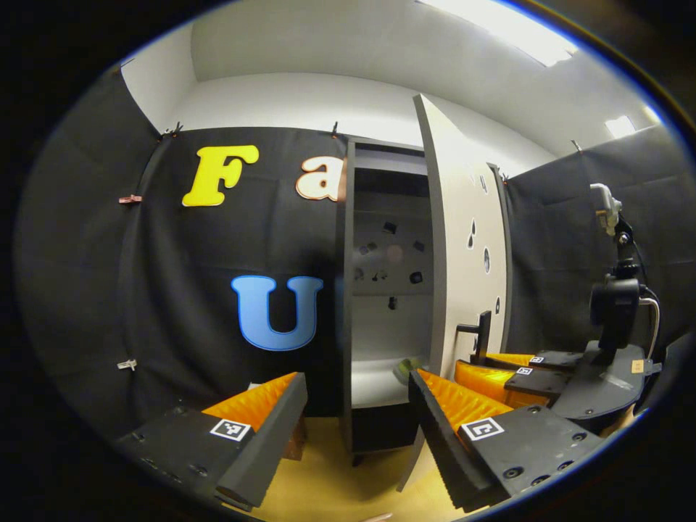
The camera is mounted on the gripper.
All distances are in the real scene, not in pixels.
Point (399, 130) and point (515, 212) are 0.80 m apart.
Going straight from point (348, 183) to point (436, 409) covers 0.42 m.
Along the camera's viewing axis, point (515, 212) is 0.99 m out.
From where the picture was taken, point (213, 347) is about 0.66 m away.
The distance from the camera to point (399, 130) is 1.04 m.
